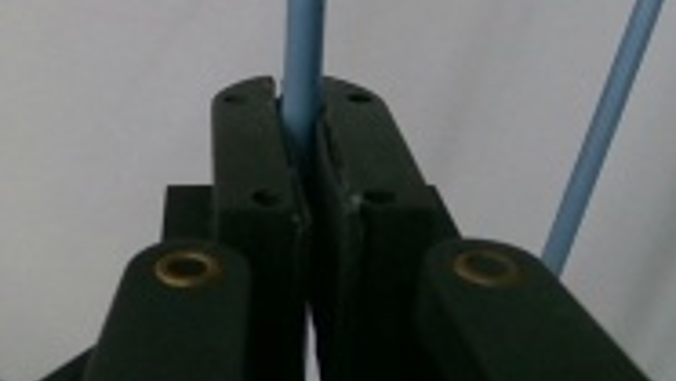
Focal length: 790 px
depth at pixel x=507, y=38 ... 22.3 cm
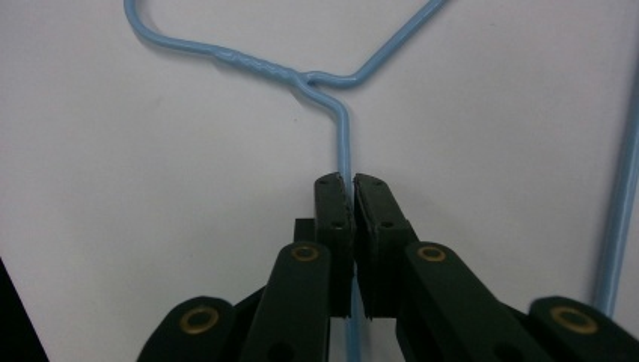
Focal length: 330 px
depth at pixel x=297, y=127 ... 11.9 cm
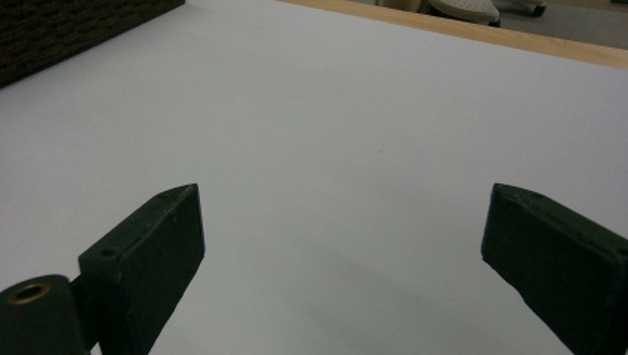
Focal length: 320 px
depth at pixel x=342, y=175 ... 23.9 cm
